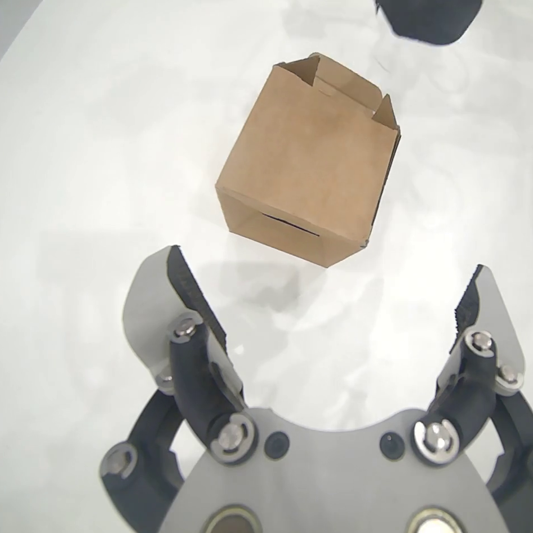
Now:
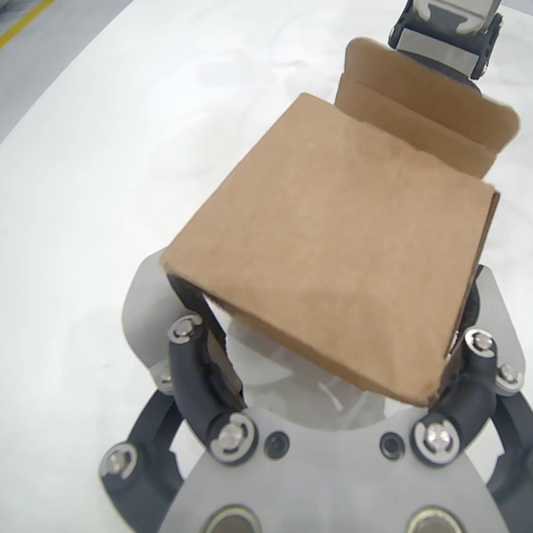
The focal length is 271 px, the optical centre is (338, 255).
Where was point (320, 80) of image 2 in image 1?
[309, 17]
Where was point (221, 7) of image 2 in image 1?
out of view
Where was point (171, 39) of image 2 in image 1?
out of view
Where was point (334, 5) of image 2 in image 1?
out of view
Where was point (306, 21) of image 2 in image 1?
out of view
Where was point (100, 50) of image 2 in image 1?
out of view
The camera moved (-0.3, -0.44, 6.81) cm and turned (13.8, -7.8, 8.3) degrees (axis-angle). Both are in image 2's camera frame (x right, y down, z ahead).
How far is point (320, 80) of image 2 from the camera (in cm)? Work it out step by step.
Same point in image 1: (309, 17)
Lens distortion: too large to triangulate
Depth by eye ≈ 24.1 cm
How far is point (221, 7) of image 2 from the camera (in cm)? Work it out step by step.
Same point in image 1: out of view, so can't triangulate
Depth by eye ≈ 27.6 cm
